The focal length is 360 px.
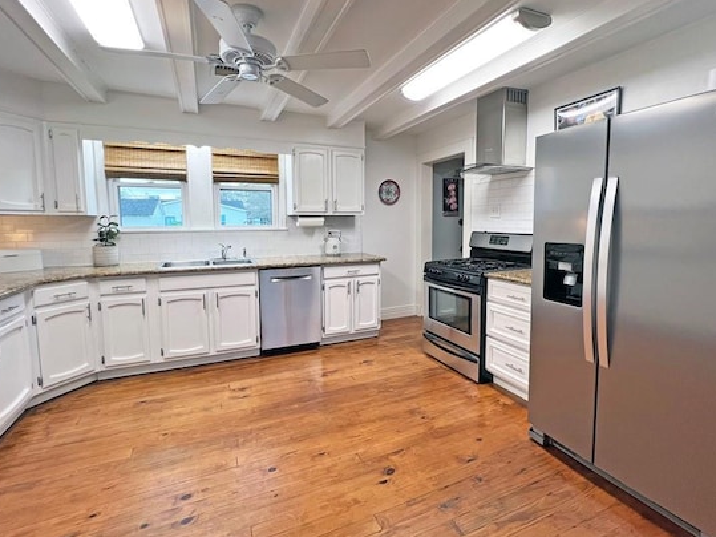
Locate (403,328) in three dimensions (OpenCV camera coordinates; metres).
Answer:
(0.57, 0.74, 4.57)

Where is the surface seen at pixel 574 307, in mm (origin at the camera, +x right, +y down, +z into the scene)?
(1160, 205, 1942)

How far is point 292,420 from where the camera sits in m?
2.55

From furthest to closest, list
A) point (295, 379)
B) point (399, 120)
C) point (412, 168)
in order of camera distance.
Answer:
point (412, 168) > point (399, 120) > point (295, 379)

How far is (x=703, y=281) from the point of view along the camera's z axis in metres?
1.41

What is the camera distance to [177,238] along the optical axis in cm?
378

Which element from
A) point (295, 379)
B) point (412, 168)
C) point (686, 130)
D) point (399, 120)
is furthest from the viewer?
point (412, 168)

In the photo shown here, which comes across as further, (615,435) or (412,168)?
(412,168)

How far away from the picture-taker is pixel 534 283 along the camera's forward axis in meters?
2.18

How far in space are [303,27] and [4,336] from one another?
8.69 ft

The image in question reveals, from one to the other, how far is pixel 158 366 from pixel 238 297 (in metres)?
0.92

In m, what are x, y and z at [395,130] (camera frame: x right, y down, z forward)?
(0.44, -1.63, 4.21)

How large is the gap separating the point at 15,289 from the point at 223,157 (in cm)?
212

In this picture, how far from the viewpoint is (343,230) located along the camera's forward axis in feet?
14.9

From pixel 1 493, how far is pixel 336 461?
169 cm

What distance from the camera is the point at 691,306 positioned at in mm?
1453

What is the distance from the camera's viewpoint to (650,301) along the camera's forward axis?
1.59 m

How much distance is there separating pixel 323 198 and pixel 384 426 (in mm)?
2558

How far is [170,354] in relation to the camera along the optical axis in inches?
131

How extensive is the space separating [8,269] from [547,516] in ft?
13.3

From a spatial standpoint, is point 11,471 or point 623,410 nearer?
point 623,410

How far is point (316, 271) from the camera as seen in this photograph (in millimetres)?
3787

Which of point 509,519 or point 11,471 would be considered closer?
point 509,519
